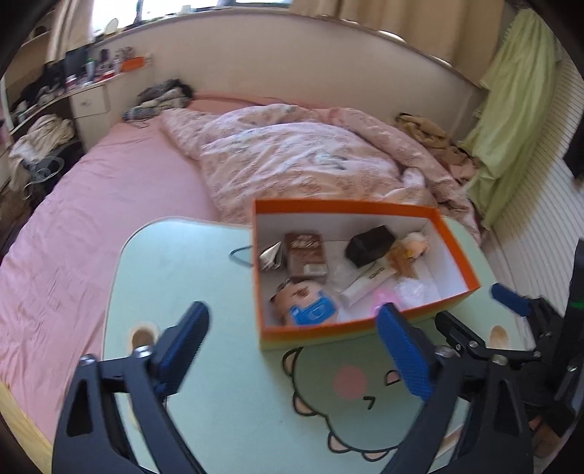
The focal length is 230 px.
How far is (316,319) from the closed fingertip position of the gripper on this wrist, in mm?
62

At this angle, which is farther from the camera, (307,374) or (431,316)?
(431,316)

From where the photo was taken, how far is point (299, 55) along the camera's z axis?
84.0 cm

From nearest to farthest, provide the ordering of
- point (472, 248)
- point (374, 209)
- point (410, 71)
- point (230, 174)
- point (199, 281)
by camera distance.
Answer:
point (199, 281) < point (374, 209) < point (472, 248) < point (230, 174) < point (410, 71)

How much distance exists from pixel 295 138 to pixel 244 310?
1.207 feet

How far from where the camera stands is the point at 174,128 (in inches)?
28.87

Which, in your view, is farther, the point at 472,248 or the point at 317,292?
the point at 472,248

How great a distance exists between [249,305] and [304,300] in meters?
0.058

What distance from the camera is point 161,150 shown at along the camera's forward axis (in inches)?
28.56

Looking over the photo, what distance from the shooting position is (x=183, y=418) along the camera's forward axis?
13.2cm

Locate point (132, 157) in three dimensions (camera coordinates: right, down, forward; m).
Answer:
(-0.636, -0.346, 0.682)

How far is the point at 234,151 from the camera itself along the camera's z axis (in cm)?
45.7

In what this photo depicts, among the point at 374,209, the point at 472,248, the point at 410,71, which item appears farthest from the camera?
the point at 410,71

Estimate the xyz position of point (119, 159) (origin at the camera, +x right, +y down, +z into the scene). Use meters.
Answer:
(-0.699, -0.341, 0.663)

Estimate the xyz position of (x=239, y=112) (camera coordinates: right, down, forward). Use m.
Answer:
(-0.153, -0.387, 0.566)

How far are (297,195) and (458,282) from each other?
294 mm

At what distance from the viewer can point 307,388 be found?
0.170 m

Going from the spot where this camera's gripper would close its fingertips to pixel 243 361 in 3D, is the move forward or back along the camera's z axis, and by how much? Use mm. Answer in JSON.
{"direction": "forward", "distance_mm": 47}

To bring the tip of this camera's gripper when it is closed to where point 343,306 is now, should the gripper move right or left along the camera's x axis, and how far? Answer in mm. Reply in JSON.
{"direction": "right", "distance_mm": 54}

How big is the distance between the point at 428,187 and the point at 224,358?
1.721 ft

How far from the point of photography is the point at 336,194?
38.5 cm

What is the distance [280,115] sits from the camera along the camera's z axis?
60.6 centimetres

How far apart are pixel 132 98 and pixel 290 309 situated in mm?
1439

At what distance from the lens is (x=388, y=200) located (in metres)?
0.380

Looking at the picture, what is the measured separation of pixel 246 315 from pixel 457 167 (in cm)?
95.4

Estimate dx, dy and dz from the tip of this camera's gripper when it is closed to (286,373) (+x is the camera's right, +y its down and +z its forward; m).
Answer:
(-0.004, 0.082, 0.047)

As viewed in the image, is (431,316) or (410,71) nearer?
(431,316)
